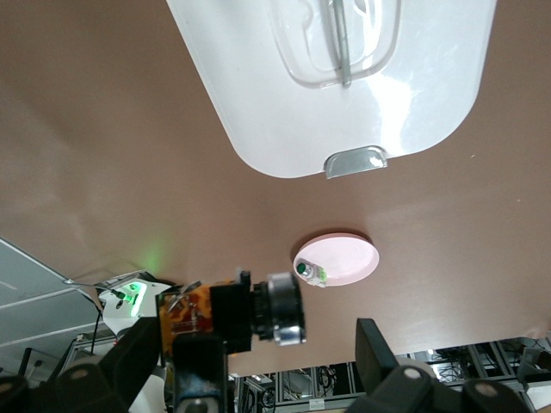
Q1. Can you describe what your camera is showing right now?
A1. I see a brown surface with a large white object with a metal handle, a round pale pink dish holding a small item, and black gripper parts with a camera-like device in the foreground.

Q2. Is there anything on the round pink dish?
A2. Yes, a small item.

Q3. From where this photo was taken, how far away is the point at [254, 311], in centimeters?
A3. 15.4

